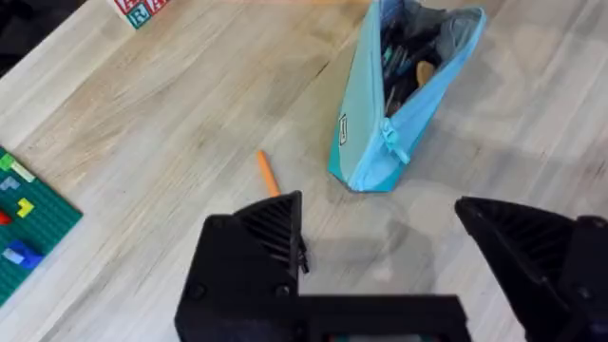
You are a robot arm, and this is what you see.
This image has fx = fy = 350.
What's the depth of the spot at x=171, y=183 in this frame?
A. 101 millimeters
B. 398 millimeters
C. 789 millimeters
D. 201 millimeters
B.

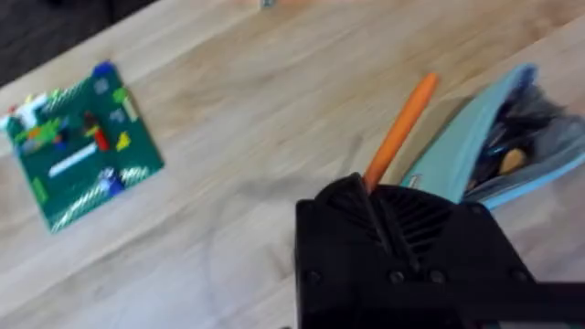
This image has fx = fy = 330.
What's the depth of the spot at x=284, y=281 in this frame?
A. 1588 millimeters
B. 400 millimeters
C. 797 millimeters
B.

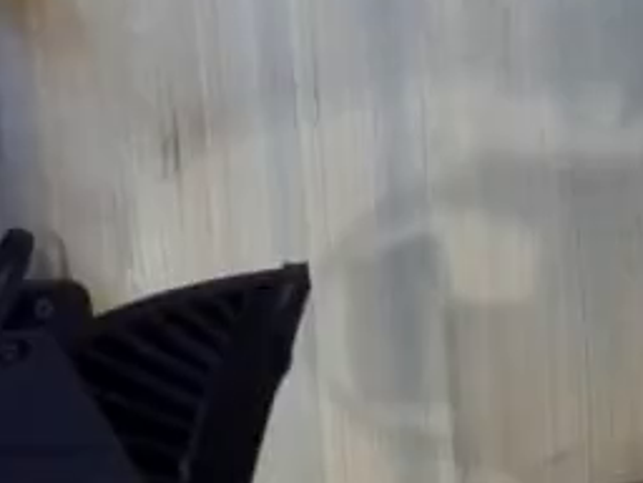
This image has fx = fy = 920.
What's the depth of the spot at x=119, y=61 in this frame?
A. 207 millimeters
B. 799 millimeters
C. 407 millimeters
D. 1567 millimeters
C.

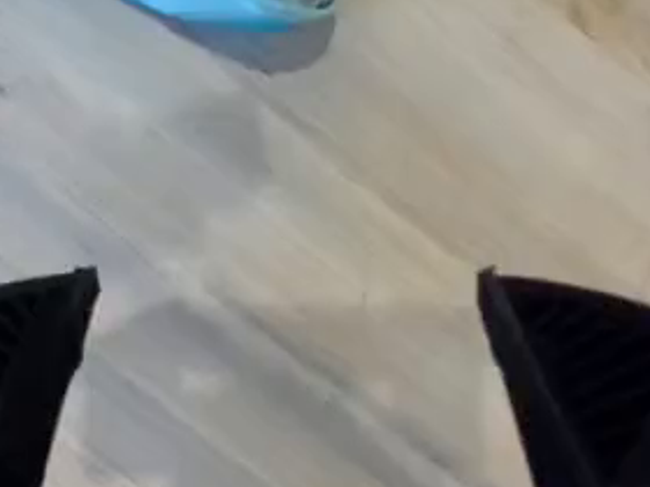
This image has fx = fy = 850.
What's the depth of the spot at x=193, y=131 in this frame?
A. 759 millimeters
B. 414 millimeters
B.

